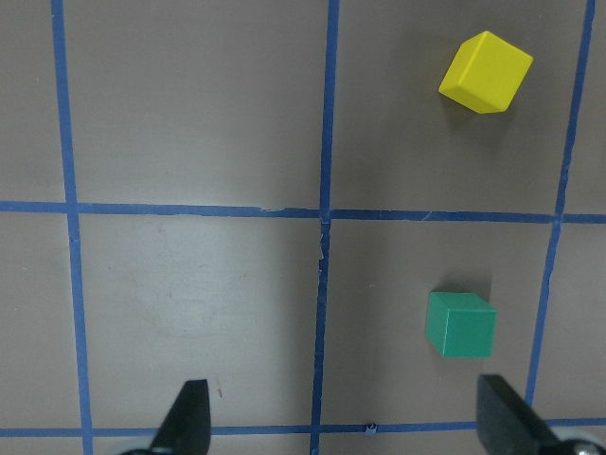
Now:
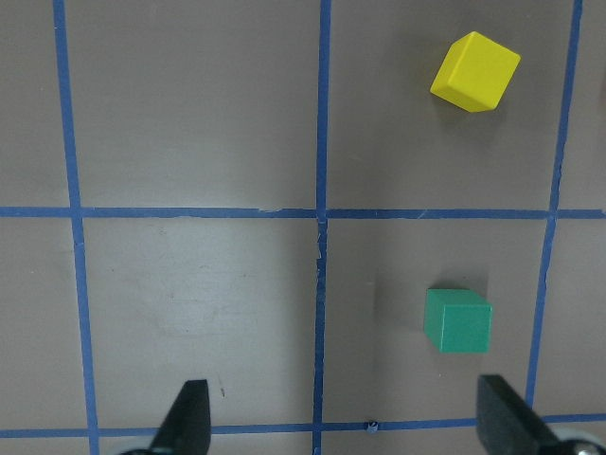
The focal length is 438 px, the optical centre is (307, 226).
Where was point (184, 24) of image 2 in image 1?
[187, 15]
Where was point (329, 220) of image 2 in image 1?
[333, 220]
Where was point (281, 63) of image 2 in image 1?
[287, 59]
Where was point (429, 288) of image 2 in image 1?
[432, 291]
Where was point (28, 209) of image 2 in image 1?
[23, 203]
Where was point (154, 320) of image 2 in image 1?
[152, 320]
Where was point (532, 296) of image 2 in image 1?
[535, 300]
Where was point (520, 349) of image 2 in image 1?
[521, 353]
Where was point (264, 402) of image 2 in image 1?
[262, 403]
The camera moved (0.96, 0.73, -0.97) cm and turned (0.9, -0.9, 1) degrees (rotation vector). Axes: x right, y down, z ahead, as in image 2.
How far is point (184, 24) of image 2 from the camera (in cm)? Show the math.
Same point in image 1: (187, 15)
Lens distortion: small
Without the rotation = (187, 15) rotated by (-0.9, 0.9, -1) degrees = (192, 26)
Disparity in x = 192 − 184 = 8 px, too small to triangulate
Estimated depth ≈ 40.2 cm
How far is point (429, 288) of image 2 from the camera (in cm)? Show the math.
Same point in image 1: (432, 291)
Lens distortion: small
Without the rotation = (432, 291) rotated by (-0.9, 0.9, -1) degrees = (441, 296)
Disparity in x = 441 − 429 = 12 px
Pixels from centre = 441 − 307 = 134 px
Depth = (focal length × move right − pixels from centre × move ahead) ÷ disparity = (438 × 0.96 − 134 × (-0.97)) ÷ 12 = (420.48 − (-129.98)) ÷ 12 = 550.46 ÷ 12 = 45.9 cm
